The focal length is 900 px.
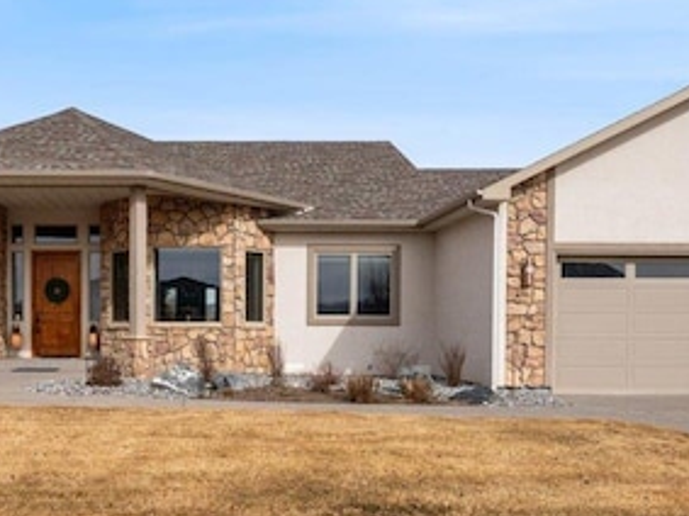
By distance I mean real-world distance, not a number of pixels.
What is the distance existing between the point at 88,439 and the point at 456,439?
4366mm

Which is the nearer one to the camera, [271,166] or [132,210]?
[132,210]

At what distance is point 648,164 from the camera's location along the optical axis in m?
16.4

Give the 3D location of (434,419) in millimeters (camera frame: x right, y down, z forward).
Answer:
(1254, 2283, 12619)

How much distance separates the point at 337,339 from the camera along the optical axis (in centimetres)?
1921

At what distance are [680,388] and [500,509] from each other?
33.2 feet

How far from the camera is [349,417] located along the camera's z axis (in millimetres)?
12667

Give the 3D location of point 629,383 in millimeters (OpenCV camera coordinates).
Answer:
(5077, 2259, 16262)

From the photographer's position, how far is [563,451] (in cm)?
1006

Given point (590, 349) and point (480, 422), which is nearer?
point (480, 422)

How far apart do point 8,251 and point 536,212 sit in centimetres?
1195

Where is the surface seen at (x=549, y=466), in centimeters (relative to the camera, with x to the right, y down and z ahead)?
(208, 213, 920)

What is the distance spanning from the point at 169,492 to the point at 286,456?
1.98 meters

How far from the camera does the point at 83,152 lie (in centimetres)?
1779

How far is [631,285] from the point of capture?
648 inches

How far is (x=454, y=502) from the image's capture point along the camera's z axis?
24.8 ft

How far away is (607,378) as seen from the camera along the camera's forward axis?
16279 millimetres

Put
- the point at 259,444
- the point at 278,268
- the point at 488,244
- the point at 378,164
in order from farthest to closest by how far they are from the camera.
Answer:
the point at 378,164
the point at 278,268
the point at 488,244
the point at 259,444

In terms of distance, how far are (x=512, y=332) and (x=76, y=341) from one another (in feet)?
33.6

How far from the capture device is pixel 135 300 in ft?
56.3

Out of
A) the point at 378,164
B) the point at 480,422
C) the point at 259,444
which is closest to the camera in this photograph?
the point at 259,444

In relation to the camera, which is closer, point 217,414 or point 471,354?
point 217,414

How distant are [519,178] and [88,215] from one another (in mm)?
9885
